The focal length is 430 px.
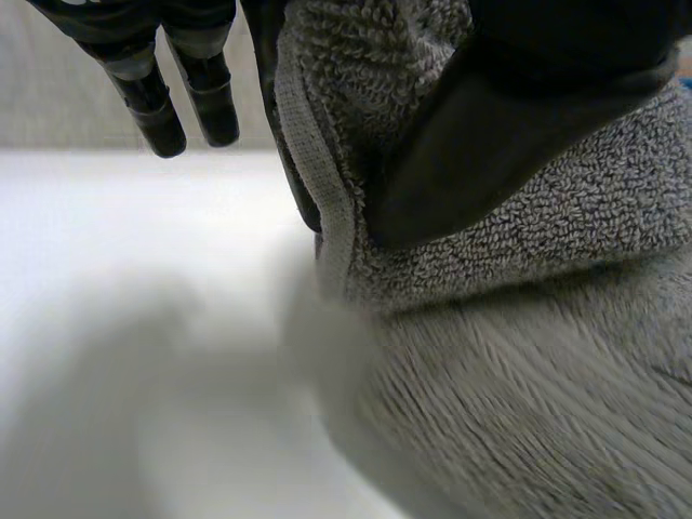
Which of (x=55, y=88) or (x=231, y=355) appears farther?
(x=55, y=88)

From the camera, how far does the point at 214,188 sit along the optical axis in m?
0.482

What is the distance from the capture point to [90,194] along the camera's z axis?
0.408 metres

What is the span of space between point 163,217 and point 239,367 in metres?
0.192

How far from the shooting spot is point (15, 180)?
1.358 ft

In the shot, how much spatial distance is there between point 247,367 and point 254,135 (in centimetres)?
47.0

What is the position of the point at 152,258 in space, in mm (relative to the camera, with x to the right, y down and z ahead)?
(-153, -3, 334)

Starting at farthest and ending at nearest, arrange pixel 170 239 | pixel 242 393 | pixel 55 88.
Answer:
pixel 55 88 → pixel 170 239 → pixel 242 393

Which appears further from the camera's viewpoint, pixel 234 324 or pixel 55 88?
pixel 55 88

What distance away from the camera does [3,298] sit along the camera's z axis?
26.6cm

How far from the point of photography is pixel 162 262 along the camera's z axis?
0.334 meters

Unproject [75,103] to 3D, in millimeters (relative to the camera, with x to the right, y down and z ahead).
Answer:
(-332, -196, 514)

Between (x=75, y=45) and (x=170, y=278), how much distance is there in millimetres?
367

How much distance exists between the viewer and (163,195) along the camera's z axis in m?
0.439

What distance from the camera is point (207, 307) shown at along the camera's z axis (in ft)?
1.002

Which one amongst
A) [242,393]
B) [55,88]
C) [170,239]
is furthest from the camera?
[55,88]

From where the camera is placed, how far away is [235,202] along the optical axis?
454 millimetres

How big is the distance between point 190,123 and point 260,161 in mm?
108

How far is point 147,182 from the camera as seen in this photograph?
0.469 meters

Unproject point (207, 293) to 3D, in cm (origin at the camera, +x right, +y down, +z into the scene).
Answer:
(-10.5, 2.3, 31.7)

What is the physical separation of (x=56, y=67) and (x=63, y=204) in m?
0.227

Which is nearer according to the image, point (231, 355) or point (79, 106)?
point (231, 355)

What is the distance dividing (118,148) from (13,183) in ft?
0.567
